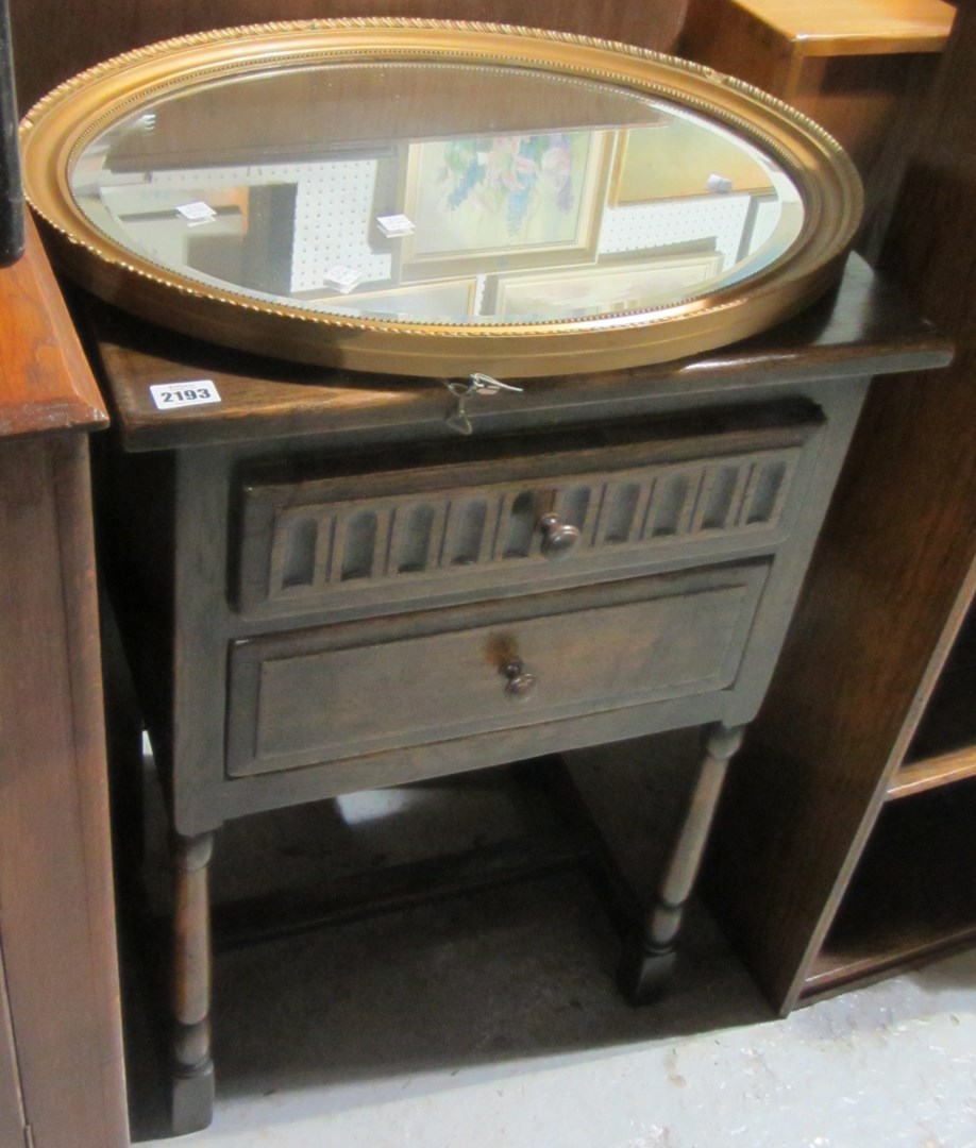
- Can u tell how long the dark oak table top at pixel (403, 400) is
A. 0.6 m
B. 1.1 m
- A
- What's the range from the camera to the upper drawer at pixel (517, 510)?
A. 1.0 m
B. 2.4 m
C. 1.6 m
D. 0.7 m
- C
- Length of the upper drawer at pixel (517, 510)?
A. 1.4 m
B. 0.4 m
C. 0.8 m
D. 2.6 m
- B
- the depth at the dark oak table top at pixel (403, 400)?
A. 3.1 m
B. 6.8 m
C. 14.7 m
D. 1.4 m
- D
